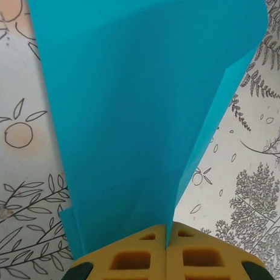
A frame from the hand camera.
The distance from the gripper fingertips to the paper at (140, 109) is what? Use cm. Reply in plain English.
=> The paper at (140, 109) sits 5.2 cm from the gripper's fingertips.
